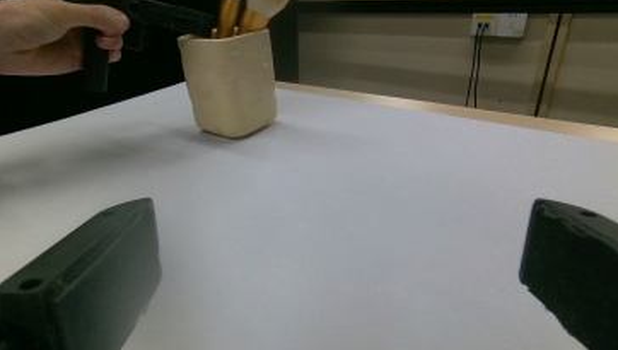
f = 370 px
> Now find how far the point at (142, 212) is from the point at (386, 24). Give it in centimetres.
Approximately 159.1 centimetres.
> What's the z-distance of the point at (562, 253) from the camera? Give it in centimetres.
About 7.9 centimetres.
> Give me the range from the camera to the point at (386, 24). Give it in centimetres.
Around 150.6 centimetres.
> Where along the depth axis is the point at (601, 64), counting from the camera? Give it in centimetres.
Roughly 120.0 centimetres.
